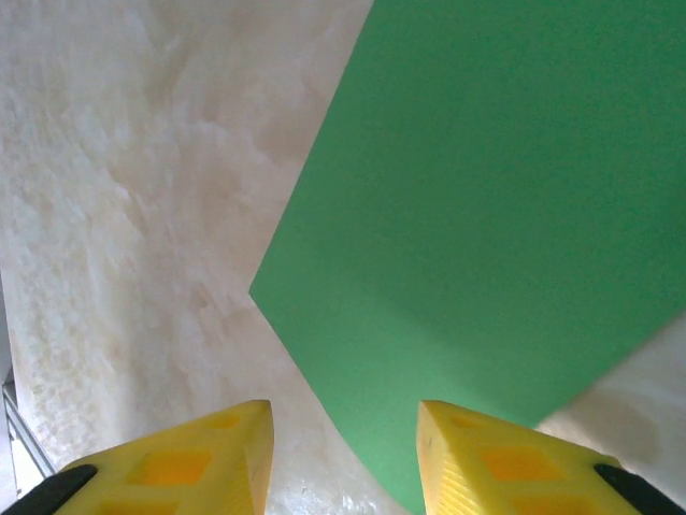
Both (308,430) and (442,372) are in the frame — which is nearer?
(442,372)

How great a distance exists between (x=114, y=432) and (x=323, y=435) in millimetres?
215

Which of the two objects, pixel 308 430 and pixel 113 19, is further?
pixel 113 19

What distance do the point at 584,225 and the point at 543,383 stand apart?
3.8 centimetres

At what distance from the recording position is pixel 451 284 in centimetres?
11.0

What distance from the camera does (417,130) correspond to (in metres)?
0.110

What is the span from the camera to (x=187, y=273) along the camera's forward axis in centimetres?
19.5

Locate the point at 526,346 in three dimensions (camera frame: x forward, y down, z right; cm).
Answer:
(10.0, 2.1, 4.4)

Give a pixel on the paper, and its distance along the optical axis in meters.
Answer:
(483, 214), 0.102 meters

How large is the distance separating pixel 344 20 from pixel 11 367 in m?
0.601

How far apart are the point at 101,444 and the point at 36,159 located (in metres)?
0.217

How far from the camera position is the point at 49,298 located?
1.109 feet

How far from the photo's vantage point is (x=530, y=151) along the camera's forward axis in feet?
0.306

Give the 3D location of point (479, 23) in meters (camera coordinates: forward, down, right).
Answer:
(0.096, -0.053, 0.031)

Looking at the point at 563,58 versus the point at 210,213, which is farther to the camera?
the point at 210,213

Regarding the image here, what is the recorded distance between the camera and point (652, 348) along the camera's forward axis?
8.4cm

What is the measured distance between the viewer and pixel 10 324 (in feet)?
1.459

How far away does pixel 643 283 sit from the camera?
0.273 feet
